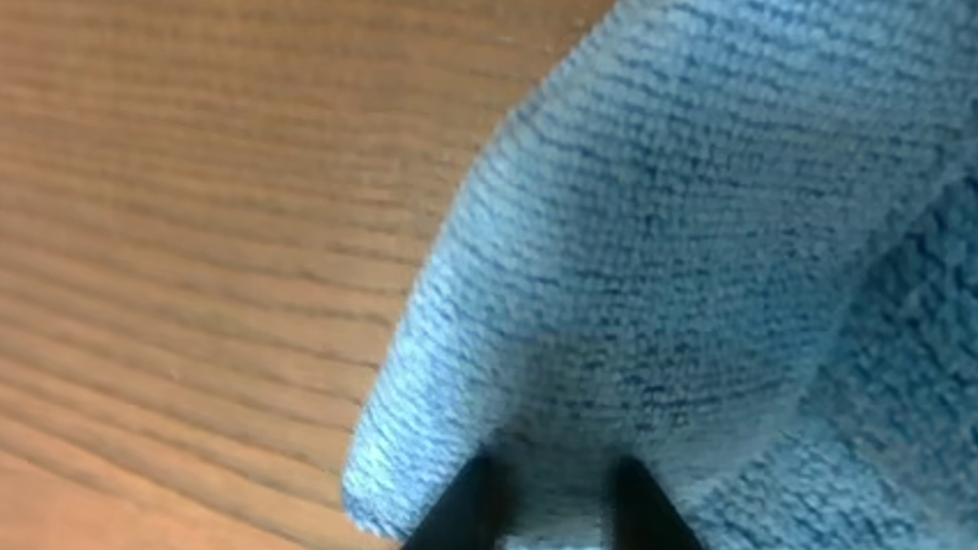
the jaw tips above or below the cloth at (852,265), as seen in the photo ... Below
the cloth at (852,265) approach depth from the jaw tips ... 0.6cm
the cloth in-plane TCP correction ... Right 3.7cm / up 3.0cm
